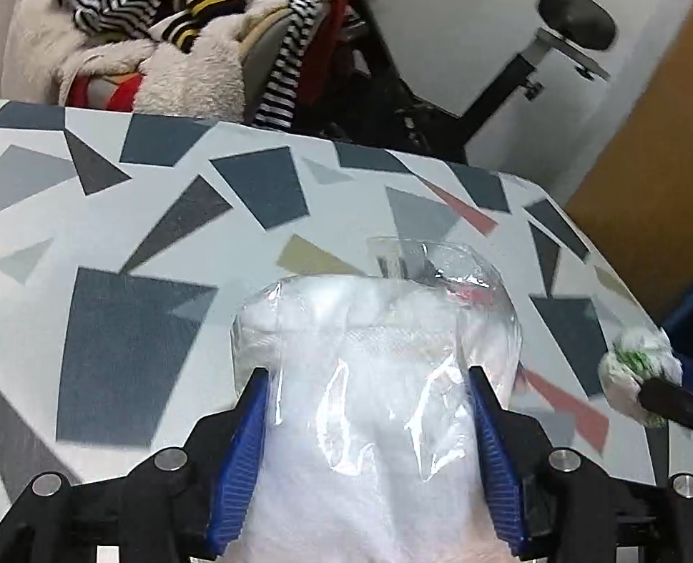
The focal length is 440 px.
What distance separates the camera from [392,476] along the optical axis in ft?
0.312

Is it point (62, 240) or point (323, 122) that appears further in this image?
point (323, 122)

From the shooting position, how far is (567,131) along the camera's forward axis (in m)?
1.131

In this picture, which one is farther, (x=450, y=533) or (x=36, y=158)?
(x=36, y=158)

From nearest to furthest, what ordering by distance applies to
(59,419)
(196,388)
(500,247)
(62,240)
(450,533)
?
(450,533) → (59,419) → (196,388) → (62,240) → (500,247)

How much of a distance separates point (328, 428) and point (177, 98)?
638 millimetres

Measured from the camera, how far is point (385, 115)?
1.000m

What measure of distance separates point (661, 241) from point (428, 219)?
0.487m

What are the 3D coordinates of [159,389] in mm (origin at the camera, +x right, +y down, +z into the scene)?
(-125, 73, 270)

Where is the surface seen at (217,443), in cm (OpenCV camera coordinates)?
(-2.6, 3.3, 8.3)

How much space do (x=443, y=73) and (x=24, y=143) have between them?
1181 millimetres

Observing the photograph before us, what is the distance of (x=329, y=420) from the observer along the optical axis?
0.102m

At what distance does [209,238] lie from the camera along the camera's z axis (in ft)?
1.244

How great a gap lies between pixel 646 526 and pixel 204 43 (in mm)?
703

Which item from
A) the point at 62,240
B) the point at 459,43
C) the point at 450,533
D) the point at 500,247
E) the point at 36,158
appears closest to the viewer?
the point at 450,533

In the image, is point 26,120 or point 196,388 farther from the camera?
point 26,120

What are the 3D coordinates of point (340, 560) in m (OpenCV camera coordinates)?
(-0.002, 0.065, 0.087)

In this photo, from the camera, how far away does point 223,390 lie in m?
0.287

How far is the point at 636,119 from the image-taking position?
571 millimetres

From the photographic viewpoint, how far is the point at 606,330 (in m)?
0.475

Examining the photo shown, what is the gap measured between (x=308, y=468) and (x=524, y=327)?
0.387 meters

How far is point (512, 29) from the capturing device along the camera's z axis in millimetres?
1057
